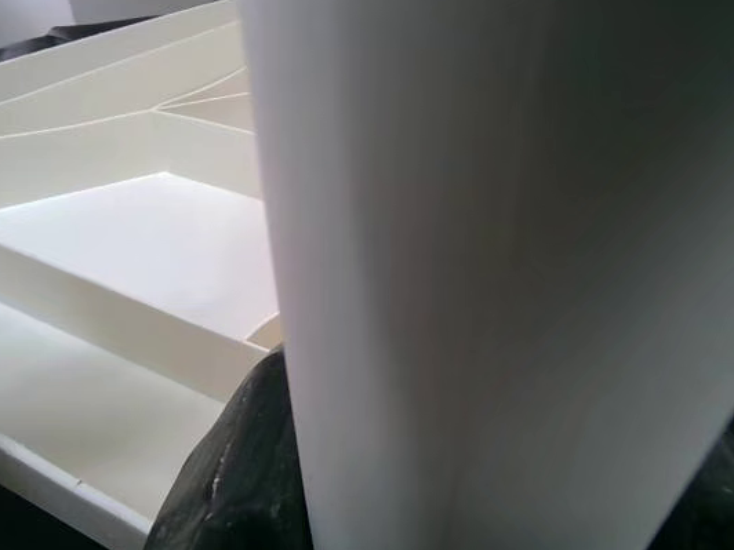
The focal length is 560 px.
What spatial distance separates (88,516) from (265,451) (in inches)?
2.69

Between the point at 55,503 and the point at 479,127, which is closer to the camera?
the point at 479,127

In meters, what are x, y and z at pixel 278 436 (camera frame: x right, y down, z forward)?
(-0.010, 0.018, 0.063)

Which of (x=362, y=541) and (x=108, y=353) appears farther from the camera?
(x=108, y=353)

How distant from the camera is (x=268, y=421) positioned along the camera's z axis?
64 mm

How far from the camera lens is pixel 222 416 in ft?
0.222

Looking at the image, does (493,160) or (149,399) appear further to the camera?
(149,399)

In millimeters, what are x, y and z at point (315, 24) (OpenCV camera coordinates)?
(-4, -21, 48)

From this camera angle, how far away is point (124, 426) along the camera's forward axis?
15.2 centimetres

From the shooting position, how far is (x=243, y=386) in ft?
0.230

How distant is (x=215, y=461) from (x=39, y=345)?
0.147 metres

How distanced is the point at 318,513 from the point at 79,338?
149mm

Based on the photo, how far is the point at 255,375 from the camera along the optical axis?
0.232 feet

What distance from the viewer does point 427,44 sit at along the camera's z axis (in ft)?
0.143

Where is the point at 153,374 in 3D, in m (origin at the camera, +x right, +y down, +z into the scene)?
(-0.064, 0.030, 0.170)

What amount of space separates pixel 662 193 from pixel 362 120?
0.026 m

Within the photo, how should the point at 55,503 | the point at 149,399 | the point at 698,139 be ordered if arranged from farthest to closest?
the point at 149,399
the point at 55,503
the point at 698,139

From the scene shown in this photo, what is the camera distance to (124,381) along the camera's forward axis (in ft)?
0.549

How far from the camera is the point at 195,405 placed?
0.523 feet

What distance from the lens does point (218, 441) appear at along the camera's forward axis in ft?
0.208

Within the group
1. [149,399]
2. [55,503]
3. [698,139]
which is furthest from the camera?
[149,399]
